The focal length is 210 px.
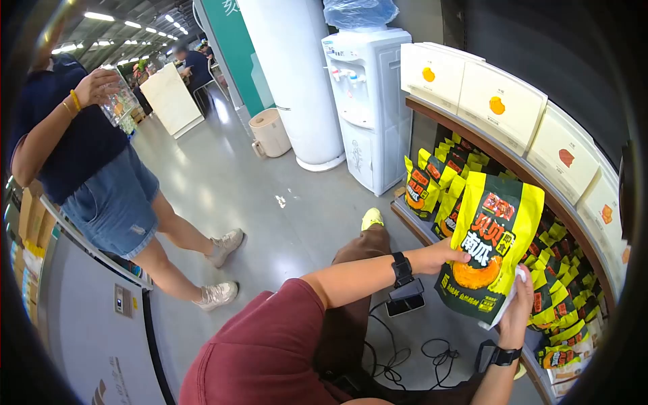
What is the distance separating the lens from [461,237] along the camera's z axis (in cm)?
32.7

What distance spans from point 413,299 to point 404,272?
49.9cm

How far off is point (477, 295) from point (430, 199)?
48.4 centimetres

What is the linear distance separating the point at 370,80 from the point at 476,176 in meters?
0.483

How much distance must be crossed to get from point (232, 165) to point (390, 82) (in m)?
1.494

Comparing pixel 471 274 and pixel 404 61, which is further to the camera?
pixel 404 61

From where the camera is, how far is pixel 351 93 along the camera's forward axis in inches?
31.19

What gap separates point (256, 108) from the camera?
4.900 ft

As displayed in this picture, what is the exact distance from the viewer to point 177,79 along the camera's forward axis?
5.894 ft

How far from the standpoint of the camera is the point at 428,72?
409mm

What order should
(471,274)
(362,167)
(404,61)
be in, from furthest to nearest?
(362,167) > (404,61) > (471,274)

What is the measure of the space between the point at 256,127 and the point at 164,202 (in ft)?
2.784

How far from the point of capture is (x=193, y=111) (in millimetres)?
2177

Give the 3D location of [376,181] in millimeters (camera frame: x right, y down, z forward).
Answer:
(278, -60, 1000)

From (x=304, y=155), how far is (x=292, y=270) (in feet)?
2.253

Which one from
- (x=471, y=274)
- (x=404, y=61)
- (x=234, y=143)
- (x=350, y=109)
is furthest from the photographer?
(x=234, y=143)

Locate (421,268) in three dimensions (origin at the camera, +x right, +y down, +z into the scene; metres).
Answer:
(0.201, 0.148, 0.357)

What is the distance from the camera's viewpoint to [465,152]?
0.697 metres

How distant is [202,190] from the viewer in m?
1.663

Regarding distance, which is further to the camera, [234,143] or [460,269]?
[234,143]

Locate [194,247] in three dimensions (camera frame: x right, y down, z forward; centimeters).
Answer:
(-58.0, 24.8, 80.9)

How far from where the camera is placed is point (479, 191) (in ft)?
0.995

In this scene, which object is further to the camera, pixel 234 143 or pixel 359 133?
pixel 234 143
